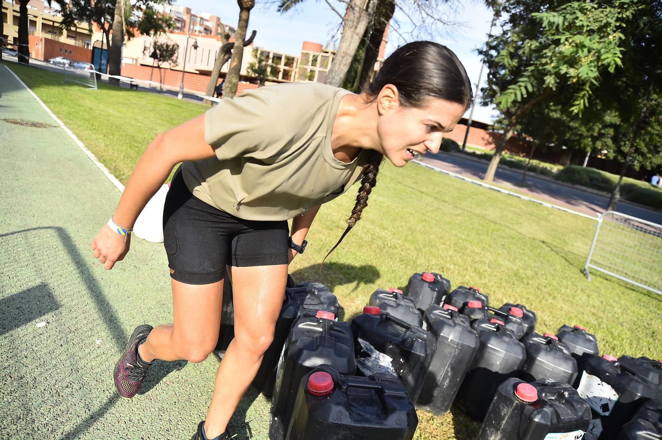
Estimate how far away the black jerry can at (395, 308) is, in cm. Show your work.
Edge pixels: (370, 296), (422, 320)
True span ≈ 39.3 cm
Apparent span = √((422 - 370)² + (320 - 296)²) = 57 px
Focal length ≈ 440 px
Depth = focal length × true span / apparent span = 440 × 39.3 / 57 = 303.4 cm
